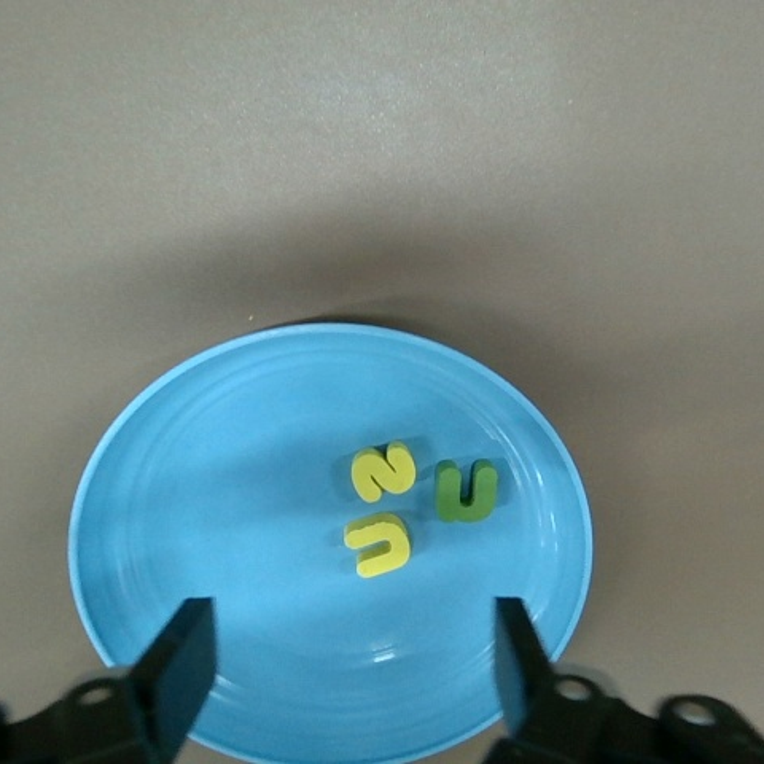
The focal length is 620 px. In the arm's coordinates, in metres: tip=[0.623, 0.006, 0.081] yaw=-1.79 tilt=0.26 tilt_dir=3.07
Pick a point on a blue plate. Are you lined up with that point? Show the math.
Blue plate: pixel (217, 492)
Spot straight below the gripper: (357, 484)
Offset right in the picture ≈ -0.055 m
Offset up in the picture ≈ -0.004 m
Picture right, in the arm's axes = (cos(yaw), sin(yaw)) = (cos(-1.79), sin(-1.79)) = (-0.217, -0.976)
Picture up, in the arm's axes = (-sin(yaw), cos(yaw)) = (0.976, -0.217)
Move = offset right · picture right + offset up · picture up = -0.055 · (-0.217, -0.976) + (-0.004) · (0.976, -0.217) = (0.008, 0.055) m
Goal = tip + move = (0.623, 0.006) + (0.008, 0.055) = (0.631, 0.061) m
Distance to move = √(0.008² + 0.055²) = 0.056 m
Lined up (within 0.02 m)? 0.056 ≥ 0.02, so no
